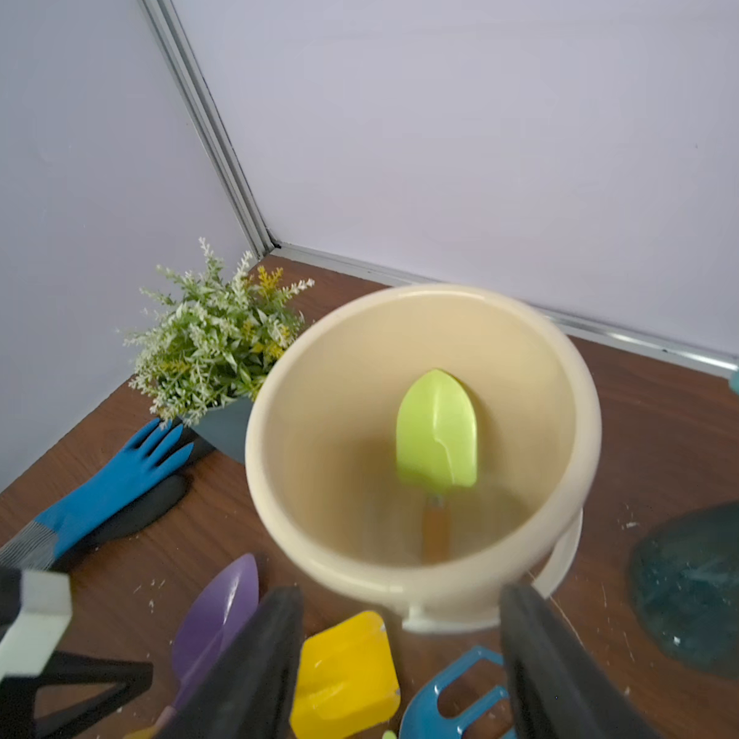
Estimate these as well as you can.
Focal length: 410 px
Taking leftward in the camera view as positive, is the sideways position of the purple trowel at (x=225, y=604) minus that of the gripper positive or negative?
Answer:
positive
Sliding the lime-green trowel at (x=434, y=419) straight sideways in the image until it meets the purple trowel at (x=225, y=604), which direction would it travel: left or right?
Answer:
left
